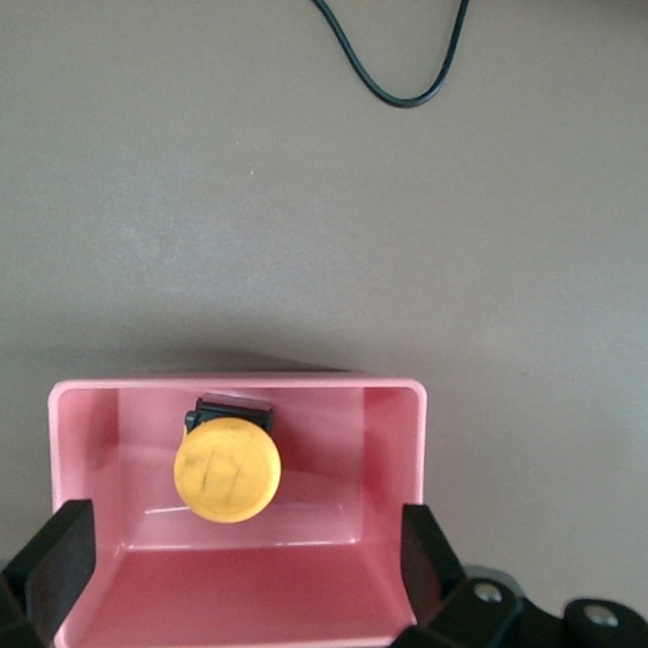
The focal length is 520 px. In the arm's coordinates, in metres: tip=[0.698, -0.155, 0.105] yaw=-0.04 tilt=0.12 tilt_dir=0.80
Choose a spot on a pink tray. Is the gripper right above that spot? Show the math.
Pink tray: pixel (303, 574)
Going straight down, the gripper lands at: (250, 490)
Gap right in the picture ≈ 0.026 m
Gap up in the picture ≈ -0.063 m
Picture right, in the arm's axes = (cos(yaw), sin(yaw)) = (cos(-0.04), sin(-0.04)) = (0.999, -0.040)
Picture up, in the arm's axes = (-sin(yaw), cos(yaw)) = (0.040, 0.999)
Move = gap right × picture right + gap up × picture up = 0.026 × (0.999, -0.040) + (-0.063) × (0.040, 0.999) = (0.023, -0.064) m
New position = tip + move = (0.698, -0.155) + (0.023, -0.064) = (0.721, -0.219) m
Distance to move = √(0.023² + (-0.064)²) = 0.068 m
Lined up (within 0.02 m)? 0.068 ≥ 0.02, so no
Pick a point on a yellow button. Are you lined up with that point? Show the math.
Yellow button: pixel (227, 459)
Going straight down, the gripper lands at: (250, 490)
Gap right in the picture ≈ -0.008 m
Gap up in the picture ≈ 0.012 m
Picture right, in the arm's axes = (cos(yaw), sin(yaw)) = (cos(-0.04), sin(-0.04)) = (0.999, -0.040)
Picture up, in the arm's axes = (-sin(yaw), cos(yaw)) = (0.040, 0.999)
Move = gap right × picture right + gap up × picture up = -0.008 × (0.999, -0.040) + 0.012 × (0.040, 0.999) = (-0.008, 0.012) m
New position = tip + move = (0.698, -0.155) + (-0.008, 0.012) = (0.690, -0.143) m
Distance to move = √((-0.008)² + 0.012²) = 0.014 m
Lined up (within 0.02 m)? 0.014 < 0.02, so yes
